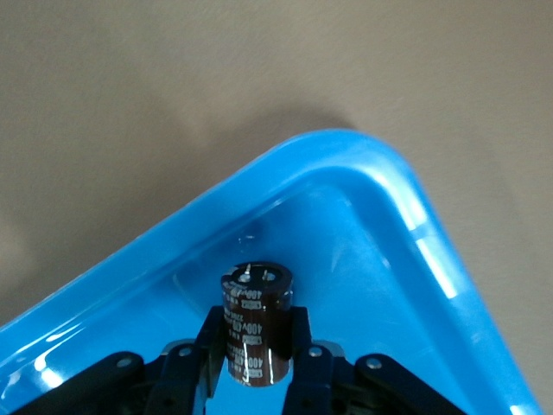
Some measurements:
Prompt: Whats the length of the dark brown capacitor
[a] 5.0 centimeters [b] 2.5 centimeters [c] 3.6 centimeters [d] 7.1 centimeters
Response: [a] 5.0 centimeters

Prompt: How wide does the hand have to open to take the dark brown capacitor?
[a] 2.6 centimeters [b] 4.7 centimeters
Response: [a] 2.6 centimeters

